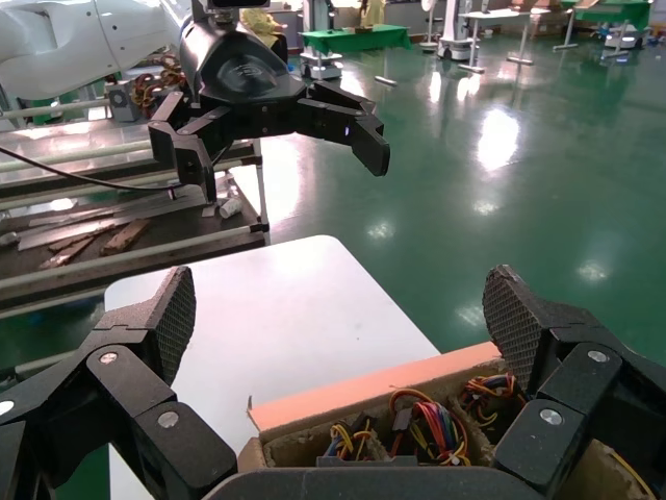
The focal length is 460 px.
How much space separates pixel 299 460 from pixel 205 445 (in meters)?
0.369

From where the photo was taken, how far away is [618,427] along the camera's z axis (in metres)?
0.097

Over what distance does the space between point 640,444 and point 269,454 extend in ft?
1.151

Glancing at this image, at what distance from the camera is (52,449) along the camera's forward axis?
87 millimetres

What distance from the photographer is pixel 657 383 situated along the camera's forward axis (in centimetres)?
9.3

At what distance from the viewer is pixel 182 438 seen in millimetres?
75

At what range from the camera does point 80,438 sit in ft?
0.302

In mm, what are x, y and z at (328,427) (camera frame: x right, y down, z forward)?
(-5, 161, 410)

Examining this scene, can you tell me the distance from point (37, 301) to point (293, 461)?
1.512m

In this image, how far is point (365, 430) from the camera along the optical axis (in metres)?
0.402

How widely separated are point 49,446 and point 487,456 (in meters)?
0.396

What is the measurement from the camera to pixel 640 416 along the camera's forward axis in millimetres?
94

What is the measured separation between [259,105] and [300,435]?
0.284m

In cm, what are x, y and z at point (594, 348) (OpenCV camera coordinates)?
(5.8, 2.2, 10.3)

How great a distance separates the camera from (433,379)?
17.76 inches

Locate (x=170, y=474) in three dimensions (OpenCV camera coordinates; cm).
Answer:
(-2.6, 3.6, 7.1)

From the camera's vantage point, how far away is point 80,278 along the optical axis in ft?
5.305
